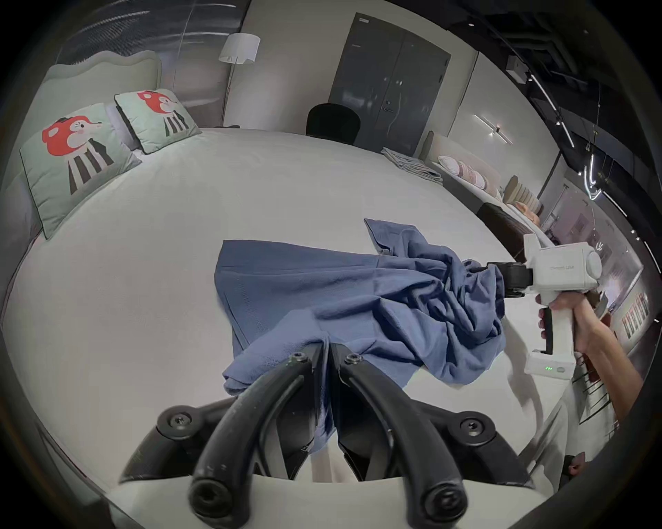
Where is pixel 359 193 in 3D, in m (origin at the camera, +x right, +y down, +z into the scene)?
(0.073, -0.185, 0.485)

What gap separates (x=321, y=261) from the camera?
25.2 centimetres

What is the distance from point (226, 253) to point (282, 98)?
2.643m

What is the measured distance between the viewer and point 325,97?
1910mm

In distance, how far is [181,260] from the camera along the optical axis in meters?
0.203

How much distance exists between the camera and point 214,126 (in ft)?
5.412

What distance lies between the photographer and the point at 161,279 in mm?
176

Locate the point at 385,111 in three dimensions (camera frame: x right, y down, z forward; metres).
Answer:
(0.739, -2.091, 2.093)

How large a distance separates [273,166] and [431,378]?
1.903 ft

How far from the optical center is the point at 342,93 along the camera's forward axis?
74.87 inches

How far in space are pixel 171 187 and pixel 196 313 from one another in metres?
0.344

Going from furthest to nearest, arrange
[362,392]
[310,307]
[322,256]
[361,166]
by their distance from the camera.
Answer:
[361,166] → [322,256] → [310,307] → [362,392]

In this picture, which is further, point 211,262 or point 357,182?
point 357,182

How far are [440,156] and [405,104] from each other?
35.81 inches

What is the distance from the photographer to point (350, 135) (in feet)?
5.024

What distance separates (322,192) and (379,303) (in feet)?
1.045

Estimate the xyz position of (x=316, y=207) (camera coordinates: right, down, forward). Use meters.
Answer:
(-0.030, -0.109, 0.369)

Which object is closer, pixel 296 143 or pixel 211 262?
pixel 211 262

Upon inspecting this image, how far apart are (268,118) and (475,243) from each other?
2.637 meters

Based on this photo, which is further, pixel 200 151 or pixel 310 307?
pixel 200 151

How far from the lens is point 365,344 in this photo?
0.547 feet

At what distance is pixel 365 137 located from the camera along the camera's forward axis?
2367 mm

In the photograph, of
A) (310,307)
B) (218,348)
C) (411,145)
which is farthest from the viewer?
(411,145)
